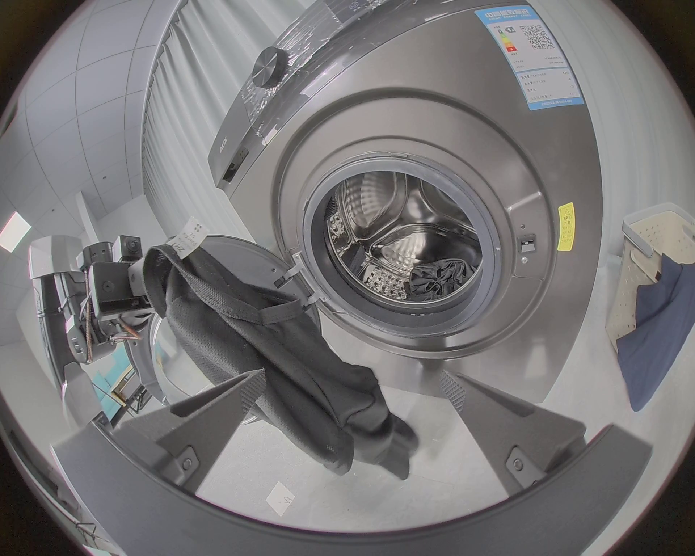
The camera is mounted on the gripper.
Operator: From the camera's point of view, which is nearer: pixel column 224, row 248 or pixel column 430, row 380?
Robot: pixel column 224, row 248
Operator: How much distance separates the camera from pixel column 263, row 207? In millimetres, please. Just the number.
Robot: 337
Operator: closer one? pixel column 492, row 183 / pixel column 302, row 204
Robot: pixel column 492, row 183
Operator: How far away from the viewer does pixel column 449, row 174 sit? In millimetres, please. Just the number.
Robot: 167
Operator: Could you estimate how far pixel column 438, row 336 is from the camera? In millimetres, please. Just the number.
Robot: 315
